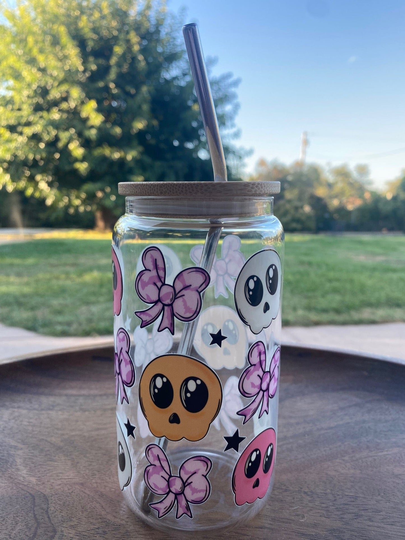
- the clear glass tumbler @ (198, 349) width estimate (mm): 72
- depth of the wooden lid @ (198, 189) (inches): 10
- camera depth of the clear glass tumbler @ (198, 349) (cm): 29
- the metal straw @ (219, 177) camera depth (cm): 28
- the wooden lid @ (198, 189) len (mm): 65
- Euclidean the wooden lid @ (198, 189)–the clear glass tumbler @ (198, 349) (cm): 7
